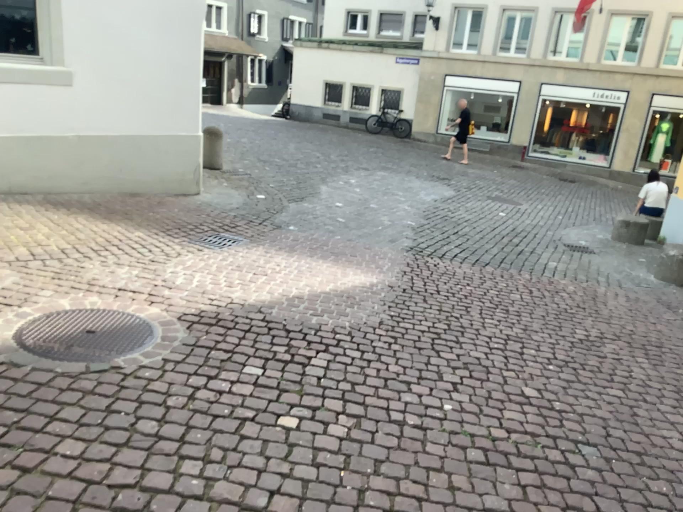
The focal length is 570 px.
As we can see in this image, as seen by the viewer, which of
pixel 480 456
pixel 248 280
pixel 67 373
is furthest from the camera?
pixel 248 280

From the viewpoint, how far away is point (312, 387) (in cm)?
288

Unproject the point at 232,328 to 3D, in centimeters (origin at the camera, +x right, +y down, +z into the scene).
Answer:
(-64, 44, 347)

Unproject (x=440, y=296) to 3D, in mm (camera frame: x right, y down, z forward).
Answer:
(882, 336, 4781)

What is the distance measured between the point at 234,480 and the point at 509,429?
1363mm

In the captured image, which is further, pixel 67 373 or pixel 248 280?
pixel 248 280

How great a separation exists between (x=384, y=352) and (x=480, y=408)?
2.45 ft

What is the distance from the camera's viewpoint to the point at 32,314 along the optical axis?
129 inches

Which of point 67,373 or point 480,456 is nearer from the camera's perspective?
point 480,456

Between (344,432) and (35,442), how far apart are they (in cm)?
123

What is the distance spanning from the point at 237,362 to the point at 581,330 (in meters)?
2.83

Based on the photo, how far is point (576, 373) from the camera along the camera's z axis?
3.54 m

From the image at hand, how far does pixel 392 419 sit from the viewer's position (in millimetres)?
2672

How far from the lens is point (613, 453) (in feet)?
8.65

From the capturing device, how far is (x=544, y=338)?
13.5 ft

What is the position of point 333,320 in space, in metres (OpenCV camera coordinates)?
(-0.02, 0.44, 3.88)

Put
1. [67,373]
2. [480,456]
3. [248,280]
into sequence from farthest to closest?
1. [248,280]
2. [67,373]
3. [480,456]

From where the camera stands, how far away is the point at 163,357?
2980 mm

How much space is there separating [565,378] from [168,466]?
7.92 feet

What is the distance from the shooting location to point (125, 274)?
13.7ft

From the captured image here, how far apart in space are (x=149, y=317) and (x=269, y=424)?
4.38 feet

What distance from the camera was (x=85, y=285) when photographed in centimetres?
386
